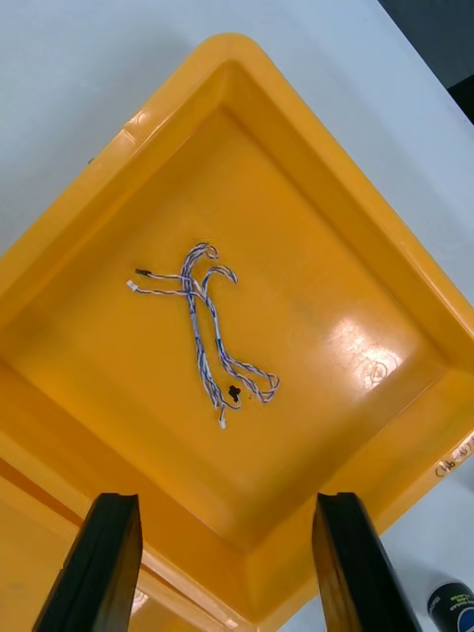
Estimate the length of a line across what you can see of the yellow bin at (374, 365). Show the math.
Actual span ≈ 30.1 cm
Opposite edges: (58, 499), (385, 204)
Apparent span = sqrt((385 - 58)^2 + (499 - 204)^2) = 440 px
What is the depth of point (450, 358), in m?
0.342
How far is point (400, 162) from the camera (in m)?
0.323
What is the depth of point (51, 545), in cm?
34.8
